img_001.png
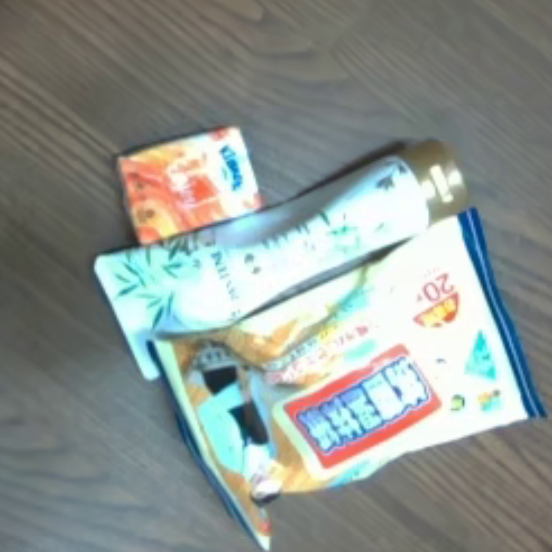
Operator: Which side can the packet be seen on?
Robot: Left.
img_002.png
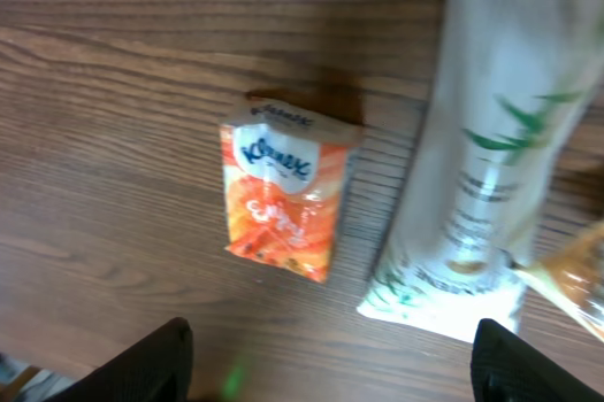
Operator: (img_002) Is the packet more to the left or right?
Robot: Right.
